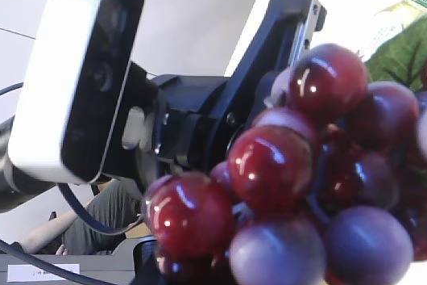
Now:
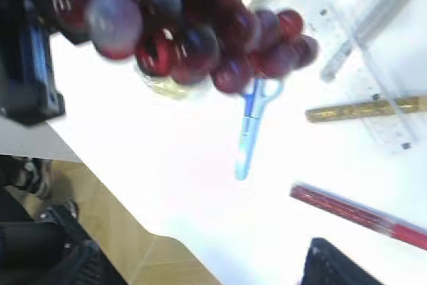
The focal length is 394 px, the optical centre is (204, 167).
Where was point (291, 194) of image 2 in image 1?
out of view
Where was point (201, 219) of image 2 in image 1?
hidden
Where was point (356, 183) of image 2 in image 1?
out of view
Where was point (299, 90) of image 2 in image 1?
out of view
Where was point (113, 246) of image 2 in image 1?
hidden
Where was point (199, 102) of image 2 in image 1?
hidden
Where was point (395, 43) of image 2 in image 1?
out of view
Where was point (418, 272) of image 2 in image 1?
out of view
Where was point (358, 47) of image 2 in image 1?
out of view
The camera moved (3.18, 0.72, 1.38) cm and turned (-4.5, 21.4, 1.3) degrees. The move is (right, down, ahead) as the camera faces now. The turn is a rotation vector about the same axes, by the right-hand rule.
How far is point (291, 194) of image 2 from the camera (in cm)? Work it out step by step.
Same point in image 1: out of view, so can't triangulate
Depth by eye ≈ 39.1 cm
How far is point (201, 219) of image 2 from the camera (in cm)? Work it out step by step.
Same point in image 1: hidden, so can't triangulate
Depth by eye ≈ 46.6 cm
